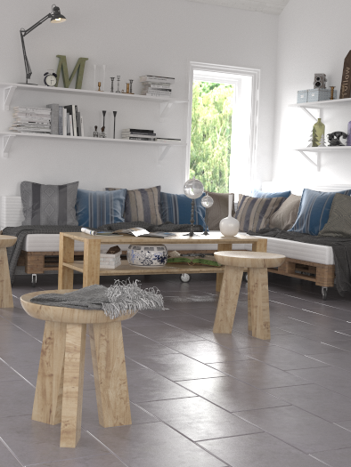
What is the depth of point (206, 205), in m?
6.125
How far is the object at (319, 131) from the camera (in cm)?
730.7
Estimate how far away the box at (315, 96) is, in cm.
743.1
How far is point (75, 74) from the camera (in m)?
7.086
